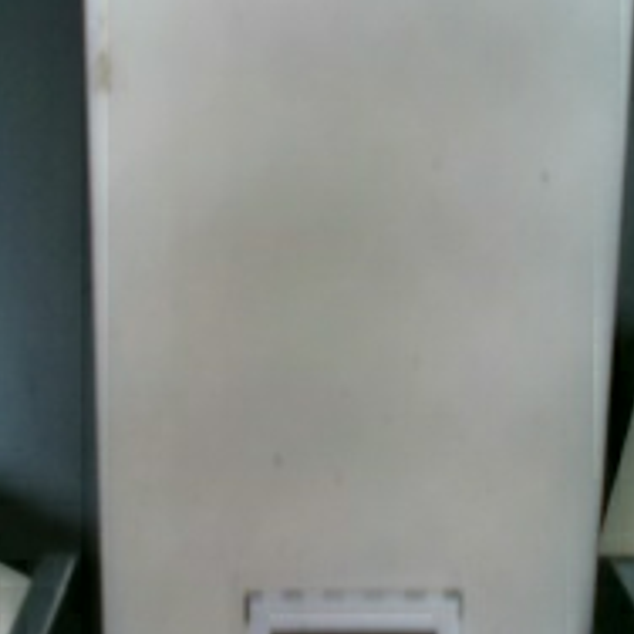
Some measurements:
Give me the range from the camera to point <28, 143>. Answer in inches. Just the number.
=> 8.7
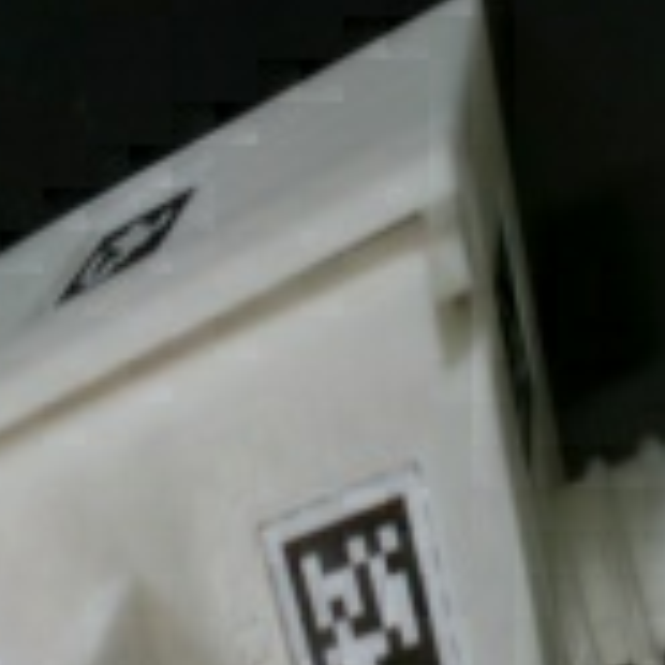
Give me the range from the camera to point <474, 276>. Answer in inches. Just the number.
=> 4.6
